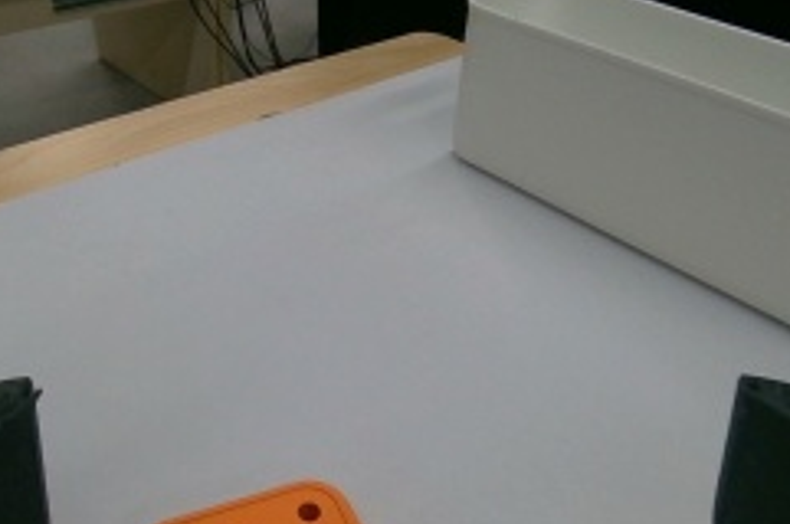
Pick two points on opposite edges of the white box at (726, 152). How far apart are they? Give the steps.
True size ≈ 13.3 cm
Edge pixels: (690, 272), (761, 37)
Size in the image = √((761 - 690)² + (272 - 37)²) = 245 px
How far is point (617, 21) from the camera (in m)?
0.420
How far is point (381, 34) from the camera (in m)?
1.300
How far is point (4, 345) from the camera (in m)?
0.310
